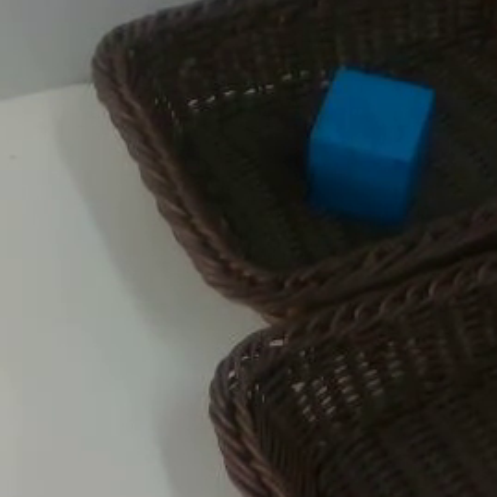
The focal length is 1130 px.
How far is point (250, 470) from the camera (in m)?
0.425
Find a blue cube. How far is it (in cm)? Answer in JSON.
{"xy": [366, 156], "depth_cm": 52.5}
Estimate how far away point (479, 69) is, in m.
0.642
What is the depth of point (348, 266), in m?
0.479
